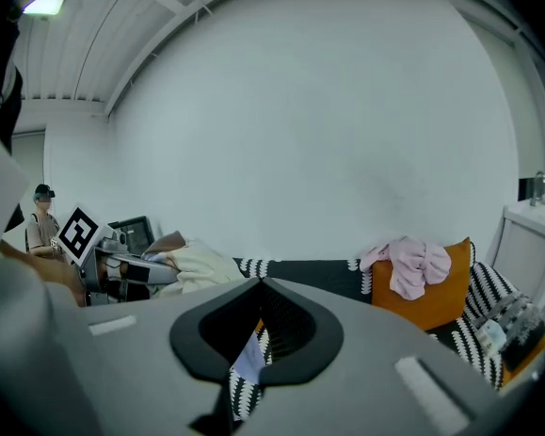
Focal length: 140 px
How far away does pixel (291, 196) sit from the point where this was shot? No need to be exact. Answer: Roughly 69 cm from the viewpoint.
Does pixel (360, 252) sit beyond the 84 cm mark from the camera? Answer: nope
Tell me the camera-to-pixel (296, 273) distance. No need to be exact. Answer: The camera is 71 cm from pixel (296, 273).
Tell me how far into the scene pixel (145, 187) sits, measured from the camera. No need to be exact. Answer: Around 110 cm.
